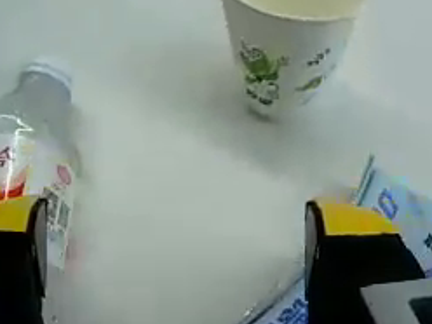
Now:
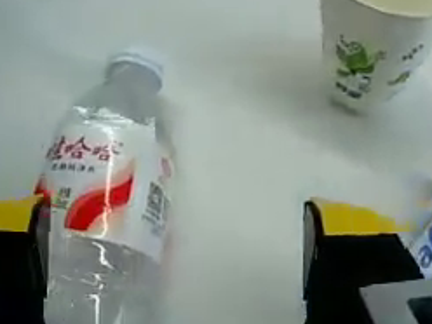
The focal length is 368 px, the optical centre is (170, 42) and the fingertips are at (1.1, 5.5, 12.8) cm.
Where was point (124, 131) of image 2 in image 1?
[21, 138]
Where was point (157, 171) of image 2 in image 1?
[52, 178]
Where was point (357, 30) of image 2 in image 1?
[258, 36]
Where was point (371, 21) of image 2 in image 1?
[271, 27]
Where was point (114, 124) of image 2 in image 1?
[13, 131]
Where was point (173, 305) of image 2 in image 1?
[80, 312]
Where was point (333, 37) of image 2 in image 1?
[237, 44]
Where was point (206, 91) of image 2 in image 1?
[121, 100]
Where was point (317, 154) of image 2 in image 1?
[229, 162]
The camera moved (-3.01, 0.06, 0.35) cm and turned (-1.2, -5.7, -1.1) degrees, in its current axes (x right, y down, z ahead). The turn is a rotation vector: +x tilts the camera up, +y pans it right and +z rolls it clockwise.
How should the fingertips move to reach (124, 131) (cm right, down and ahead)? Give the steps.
Same point in image 1: (21, 138)
Lens distortion: too large to triangulate
Depth ≈ 14.8 cm
Right of the camera = (x - centre x) · depth / focal length = (124 - 170) · 14.8 / 368 = -1.9 cm
Down from the camera = (y - centre y) · depth / focal length = (131 - 42) · 14.8 / 368 = 3.6 cm
Offset = (right, down, depth) - fingertips = (-1.9, 3.6, 14.8) - (1.1, 5.5, 12.8) = (-3.0, -1.9, 2.0) cm
Between the fingers? no
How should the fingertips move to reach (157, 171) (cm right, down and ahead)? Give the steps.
Same point in image 1: (52, 178)
Lens distortion: too large to triangulate
Depth ≈ 14.3 cm
Right of the camera ≈ -0.5 cm
Down from the camera ≈ 5.2 cm
Offset = (right, down, depth) - fingertips = (-0.5, 5.2, 14.3) - (1.1, 5.5, 12.8) = (-1.6, -0.3, 1.5) cm
Between the fingers? no
